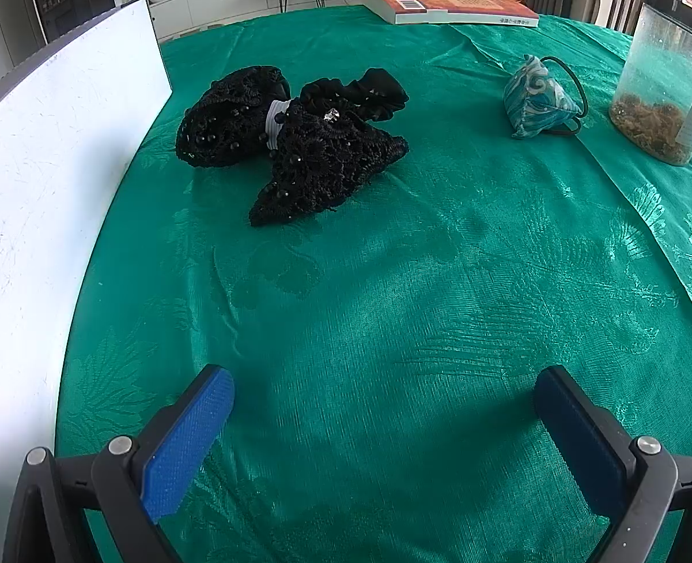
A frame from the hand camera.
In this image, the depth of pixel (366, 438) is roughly 103 millimetres.
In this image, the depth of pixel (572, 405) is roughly 77 millimetres.
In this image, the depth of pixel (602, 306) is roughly 118 millimetres.
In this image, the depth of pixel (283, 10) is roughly 1958 millimetres.
